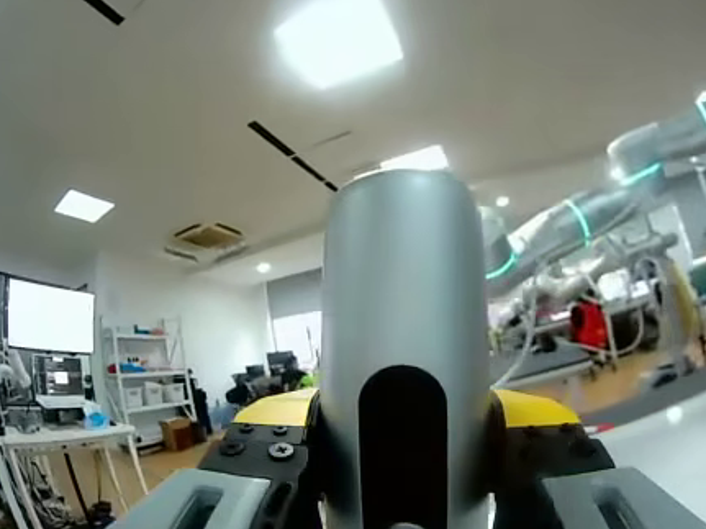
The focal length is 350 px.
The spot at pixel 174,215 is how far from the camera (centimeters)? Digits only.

341.6

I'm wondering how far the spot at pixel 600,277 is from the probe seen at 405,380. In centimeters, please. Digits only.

158.3

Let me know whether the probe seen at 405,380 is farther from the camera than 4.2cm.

Yes

